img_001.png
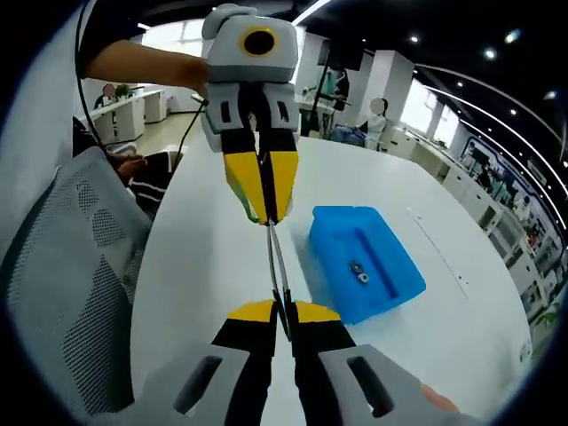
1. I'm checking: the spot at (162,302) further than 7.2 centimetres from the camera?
Yep.
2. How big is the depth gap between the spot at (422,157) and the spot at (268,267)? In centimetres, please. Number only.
210.8
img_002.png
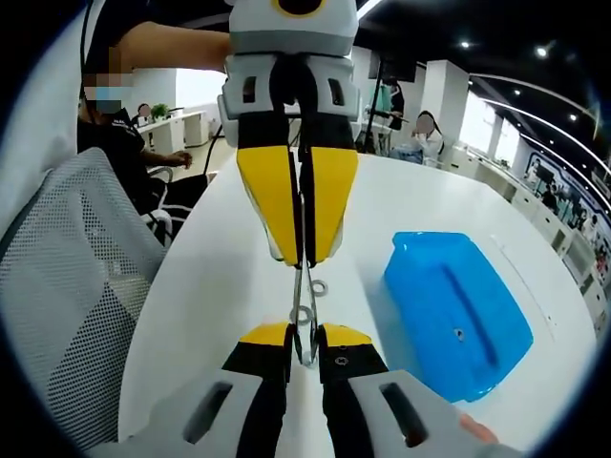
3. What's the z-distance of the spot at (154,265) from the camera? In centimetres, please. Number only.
18.6
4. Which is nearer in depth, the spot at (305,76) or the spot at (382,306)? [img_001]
spot at (382,306)
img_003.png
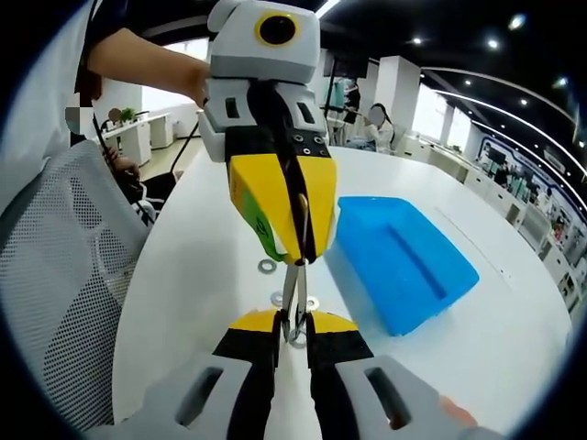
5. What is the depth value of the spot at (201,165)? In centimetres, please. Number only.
41.3
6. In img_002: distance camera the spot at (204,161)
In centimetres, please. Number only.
260.2
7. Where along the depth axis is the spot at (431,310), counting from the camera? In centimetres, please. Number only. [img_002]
12.3
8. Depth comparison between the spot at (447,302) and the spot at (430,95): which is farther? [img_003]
spot at (430,95)
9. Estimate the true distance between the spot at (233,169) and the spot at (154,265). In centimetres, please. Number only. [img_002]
29.5
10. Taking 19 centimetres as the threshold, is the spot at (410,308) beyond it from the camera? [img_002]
Nope.
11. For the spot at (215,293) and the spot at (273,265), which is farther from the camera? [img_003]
spot at (273,265)
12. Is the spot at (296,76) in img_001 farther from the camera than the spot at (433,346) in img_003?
Yep.
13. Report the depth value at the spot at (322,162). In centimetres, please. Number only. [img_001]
53.0
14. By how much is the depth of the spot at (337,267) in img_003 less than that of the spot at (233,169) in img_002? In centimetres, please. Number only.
20.9
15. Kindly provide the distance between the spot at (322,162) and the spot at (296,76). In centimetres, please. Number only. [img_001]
396.1
